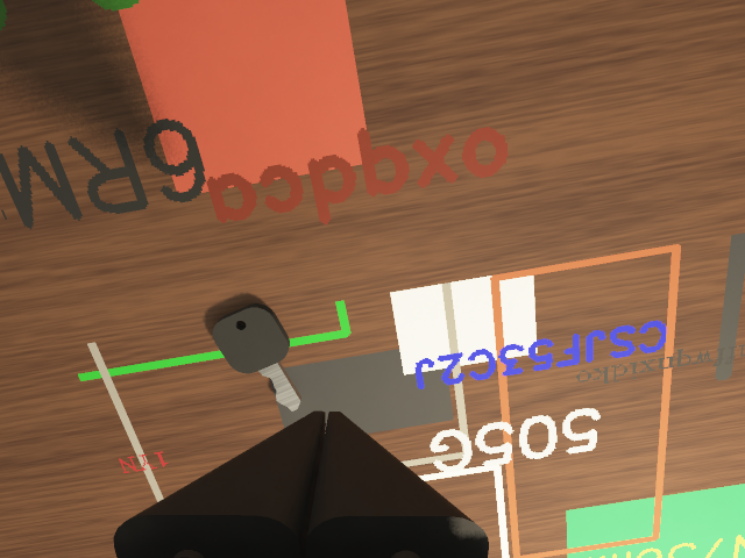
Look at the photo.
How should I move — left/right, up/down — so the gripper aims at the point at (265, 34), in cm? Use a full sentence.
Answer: Lining up the fingers on the point at (265, 34) means moving them 2.1 cm left and 10.3 cm up.
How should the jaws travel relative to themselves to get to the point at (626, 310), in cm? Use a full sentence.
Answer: The three-part move needed to put the fingertips on the point at (626, 310) is 11.5 cm right, 0.6 cm up and 5.8 cm forward.
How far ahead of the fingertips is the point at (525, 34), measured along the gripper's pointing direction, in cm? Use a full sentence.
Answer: The forward offset of the point at (525, 34) from the gripper's fingertips along the approach axis is 5.9 cm.
